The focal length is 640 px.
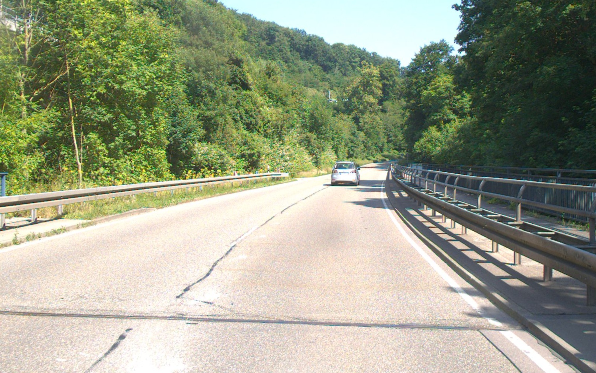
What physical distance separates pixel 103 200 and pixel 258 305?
12.0m

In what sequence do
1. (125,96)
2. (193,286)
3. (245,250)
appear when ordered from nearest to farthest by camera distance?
1. (193,286)
2. (245,250)
3. (125,96)

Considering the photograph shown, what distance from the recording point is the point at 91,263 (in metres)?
9.57

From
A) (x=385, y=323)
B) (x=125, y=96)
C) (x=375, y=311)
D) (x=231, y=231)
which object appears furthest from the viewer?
(x=125, y=96)

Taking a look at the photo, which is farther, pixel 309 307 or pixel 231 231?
pixel 231 231

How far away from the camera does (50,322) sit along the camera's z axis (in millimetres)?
6048

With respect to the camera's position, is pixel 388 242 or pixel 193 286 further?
pixel 388 242

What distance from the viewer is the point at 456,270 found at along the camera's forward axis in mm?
9485

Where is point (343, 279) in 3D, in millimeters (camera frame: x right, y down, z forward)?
(610, 1171, 8499)

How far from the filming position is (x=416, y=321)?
631 centimetres

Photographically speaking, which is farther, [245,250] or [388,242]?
[388,242]

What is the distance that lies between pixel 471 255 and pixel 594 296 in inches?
136

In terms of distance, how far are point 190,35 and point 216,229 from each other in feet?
163

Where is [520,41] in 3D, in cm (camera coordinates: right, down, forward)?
(1129, -699, 3187)

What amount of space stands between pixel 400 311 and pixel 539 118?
23259mm

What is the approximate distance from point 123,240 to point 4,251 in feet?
6.93

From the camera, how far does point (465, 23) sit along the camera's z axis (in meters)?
39.9

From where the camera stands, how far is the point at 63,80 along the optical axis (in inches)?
948

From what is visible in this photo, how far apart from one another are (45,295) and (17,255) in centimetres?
323

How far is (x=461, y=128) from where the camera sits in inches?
2988

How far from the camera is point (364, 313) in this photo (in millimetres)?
6573

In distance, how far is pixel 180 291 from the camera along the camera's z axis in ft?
25.0

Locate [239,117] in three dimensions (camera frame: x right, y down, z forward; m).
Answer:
(-5.55, -6.24, 60.91)
